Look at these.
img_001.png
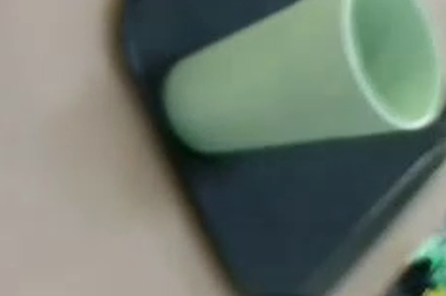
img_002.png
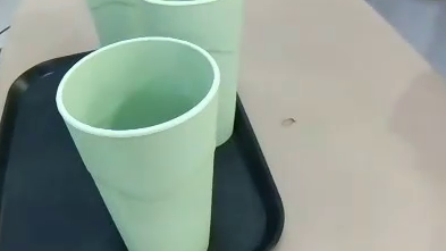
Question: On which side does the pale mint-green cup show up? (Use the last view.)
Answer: left

